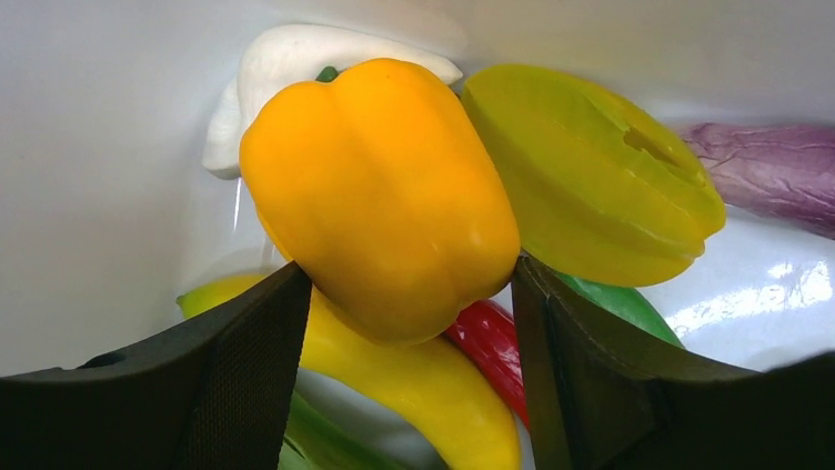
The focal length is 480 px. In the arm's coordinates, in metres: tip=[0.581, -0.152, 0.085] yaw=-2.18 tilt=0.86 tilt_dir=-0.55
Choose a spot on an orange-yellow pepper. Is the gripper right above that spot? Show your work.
Orange-yellow pepper: at (370, 175)
Going straight down, the gripper lands at: (411, 269)
Offset right in the image ~ -0.007 m
Offset up in the image ~ 0.028 m
Image right, in the arm's axes = (cos(yaw), sin(yaw)) = (cos(-2.18), sin(-2.18)) = (-0.572, -0.820)
Image up, in the arm's axes = (-sin(yaw), cos(yaw)) = (0.820, -0.572)
Move = offset right * image right + offset up * image up = -0.007 * (-0.572, -0.820) + 0.028 * (0.820, -0.572) = (0.027, -0.010) m
Target = tip + move = (0.581, -0.152) + (0.027, -0.010) = (0.608, -0.162) m
Length of the move = sqrt(0.027**2 + (-0.010)**2) = 0.029 m
Lined up (within 0.02 m)? 0.029 >= 0.02, so no
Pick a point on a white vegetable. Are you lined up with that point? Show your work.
White vegetable: at (294, 48)
Going straight down, the gripper lands at: (411, 269)
Offset right in the image ~ -0.047 m
Offset up in the image ~ 0.078 m
Image right, in the arm's axes = (cos(yaw), sin(yaw)) = (cos(-2.18), sin(-2.18)) = (-0.572, -0.820)
Image up, in the arm's axes = (-sin(yaw), cos(yaw)) = (0.820, -0.572)
Move = offset right * image right + offset up * image up = -0.047 * (-0.572, -0.820) + 0.078 * (0.820, -0.572) = (0.091, -0.006) m
Target = tip + move = (0.581, -0.152) + (0.091, -0.006) = (0.672, -0.158) m
Length of the move = sqrt(0.091**2 + (-0.006)**2) = 0.091 m
Lined up (within 0.02 m)? 0.091 >= 0.02, so no
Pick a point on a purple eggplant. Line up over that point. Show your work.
Purple eggplant: at (812, 176)
Going straight down, the gripper lands at: (411, 269)
Offset right in the image ~ 0.134 m
Offset up in the image ~ 0.029 m
Image right, in the arm's axes = (cos(yaw), sin(yaw)) = (cos(-2.18), sin(-2.18)) = (-0.572, -0.820)
Image up, in the arm's axes = (-sin(yaw), cos(yaw)) = (0.820, -0.572)
Move = offset right * image right + offset up * image up = 0.134 * (-0.572, -0.820) + 0.029 * (0.820, -0.572) = (-0.053, -0.126) m
Target = tip + move = (0.581, -0.152) + (-0.053, -0.126) = (0.528, -0.278) m
Length of the move = sqrt((-0.053)**2 + (-0.126)**2) = 0.137 m
Lined up to begin with (within 0.02 m)? 0.137 >= 0.02, so no
